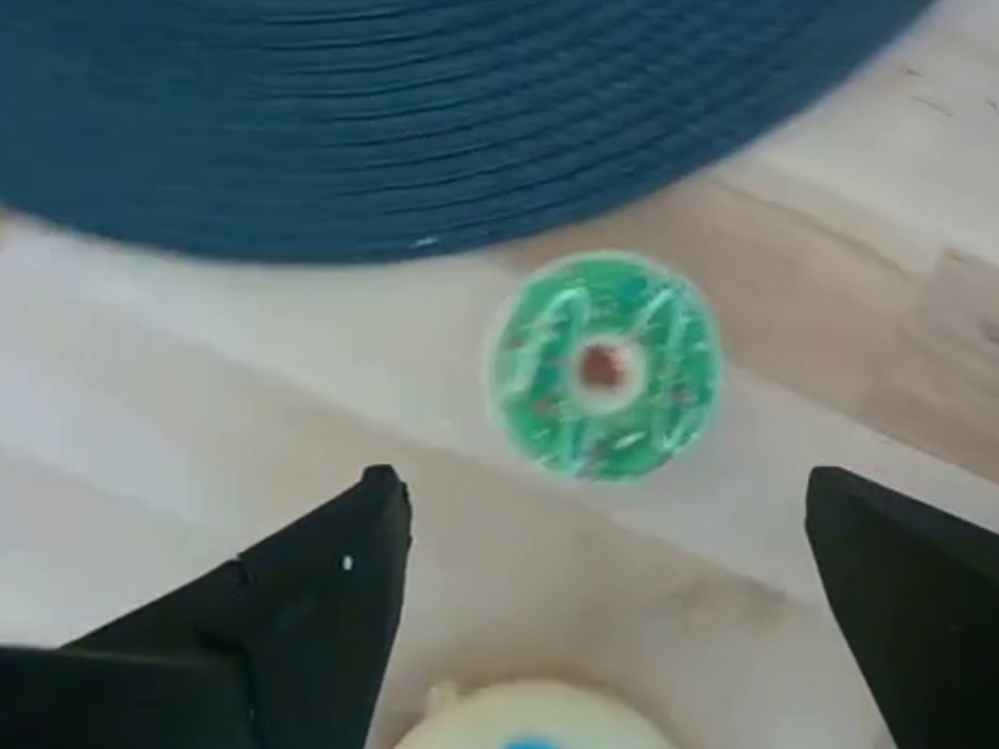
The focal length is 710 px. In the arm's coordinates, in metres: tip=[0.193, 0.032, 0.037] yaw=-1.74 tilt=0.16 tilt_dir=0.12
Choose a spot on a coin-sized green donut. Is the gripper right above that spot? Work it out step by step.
Coin-sized green donut: at (605, 369)
Going straight down, the gripper lands at: (607, 439)
Error right in the image ≈ 0.000 m
Error up in the image ≈ 0.013 m
Image right, in the arm's axes = (cos(yaw), sin(yaw)) = (cos(-1.74), sin(-1.74)) = (-0.168, -0.986)
Image up, in the arm's axes = (-sin(yaw), cos(yaw)) = (0.986, -0.168)
Move = error right * image right + error up * image up = 0.000 * (-0.168, -0.986) + 0.013 * (0.986, -0.168) = (0.013, -0.002) m
New position = tip + move = (0.193, 0.032) + (0.013, -0.002) = (0.206, 0.030) m
Distance to move = sqrt(0.013^2 + (-0.002)^2) = 0.013 m
Lined up (within 0.02 m)? 0.013 < 0.02, so yes
